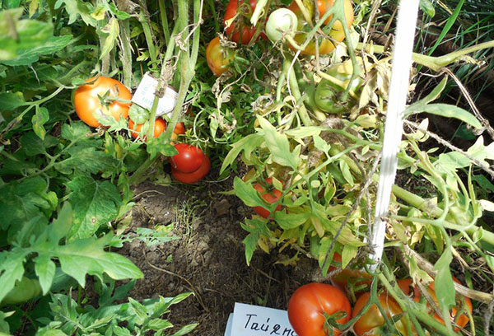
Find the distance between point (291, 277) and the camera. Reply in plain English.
From where the picture was taken, point (291, 277) is about 0.759 m away.
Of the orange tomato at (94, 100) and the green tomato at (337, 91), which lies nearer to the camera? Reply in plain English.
Checking the orange tomato at (94, 100) against the green tomato at (337, 91), the one with less depth is the green tomato.
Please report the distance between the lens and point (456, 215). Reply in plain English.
In this image, the depth of point (456, 215) is roughly 0.511 m.
